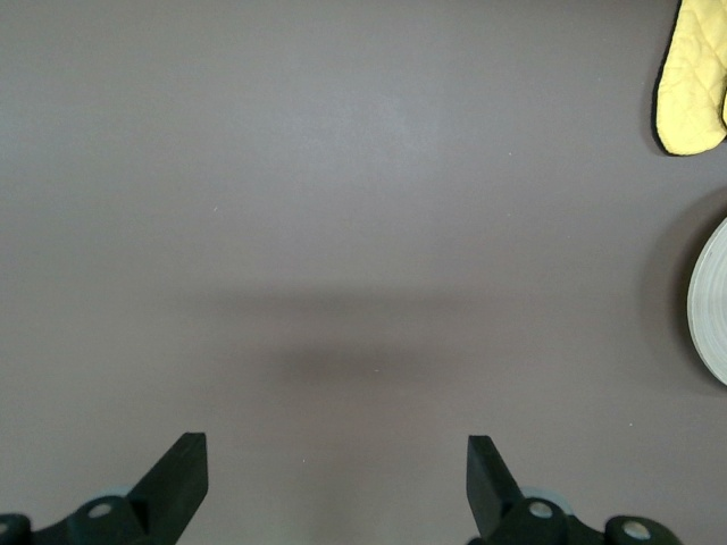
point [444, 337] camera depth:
22.7 inches
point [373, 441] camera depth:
23.6 inches
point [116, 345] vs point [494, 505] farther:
Point [116, 345]
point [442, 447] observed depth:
23.8 inches
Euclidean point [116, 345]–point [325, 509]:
14.2 inches
